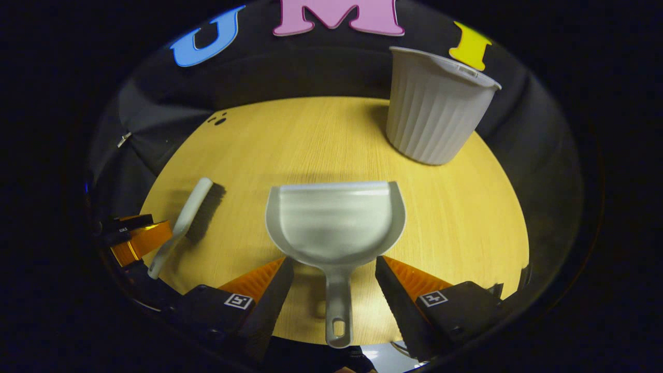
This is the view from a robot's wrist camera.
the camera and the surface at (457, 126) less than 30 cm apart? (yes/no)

yes

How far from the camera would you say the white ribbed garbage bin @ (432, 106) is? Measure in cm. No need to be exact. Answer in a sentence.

The estimated depth of the white ribbed garbage bin @ (432, 106) from the camera is 18 cm.

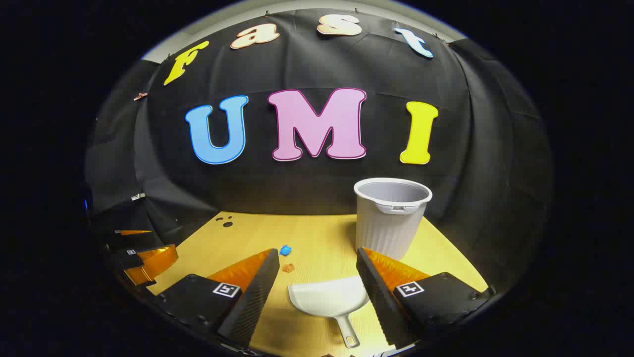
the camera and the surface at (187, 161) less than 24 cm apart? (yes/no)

no

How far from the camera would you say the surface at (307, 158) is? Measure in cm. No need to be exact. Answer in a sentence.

The estimated depth of the surface at (307, 158) from the camera is 58 cm.

